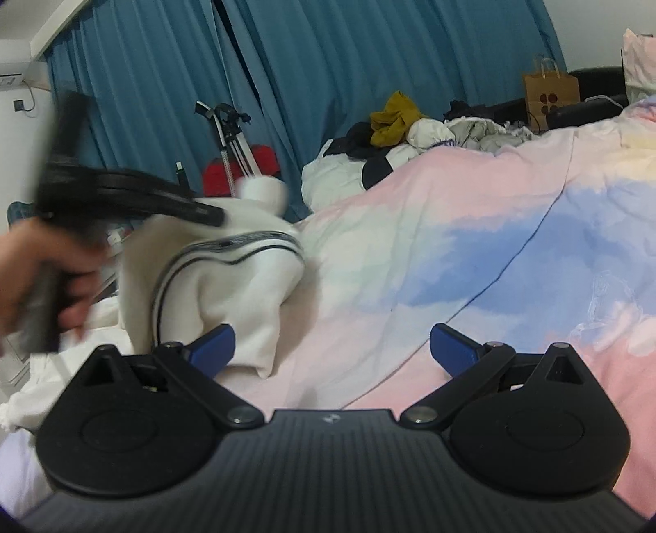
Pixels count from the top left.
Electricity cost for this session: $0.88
How much further from the lens than point 404,182 is point 395,138? 0.60 metres.
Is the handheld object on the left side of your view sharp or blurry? Blurry, likely from motion
Depth comparison between the pastel duvet at 472,246 and point 315,119: which is farther? Point 315,119.
Estimate how far from the lens point 119,48 is. 1.17 metres.
Could you estimate how far point 117,126 is from the camera? 1.37 metres.
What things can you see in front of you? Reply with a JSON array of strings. ["bed with a multicoloured cover", "curtains", "pile of clothes", "cream fabric item", "paper bag", "hand", "black handheld device", "gripper"]
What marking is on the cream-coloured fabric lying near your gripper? Dark stripes
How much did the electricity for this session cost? The electricity for this session cost $0.88.
